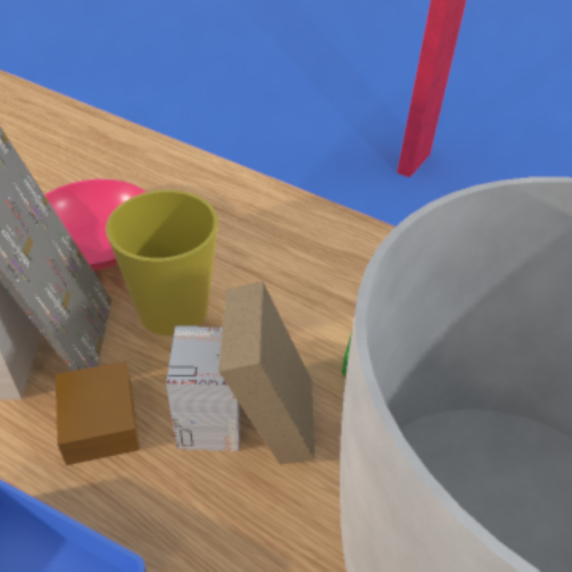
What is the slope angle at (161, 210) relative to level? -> 82°
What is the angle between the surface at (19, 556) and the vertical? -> 90°
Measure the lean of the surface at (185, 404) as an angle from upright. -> 0°
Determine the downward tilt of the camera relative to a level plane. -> 45°
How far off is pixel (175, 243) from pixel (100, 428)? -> 0.16 metres
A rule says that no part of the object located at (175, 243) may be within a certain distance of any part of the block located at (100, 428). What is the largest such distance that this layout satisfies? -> 0.05 metres
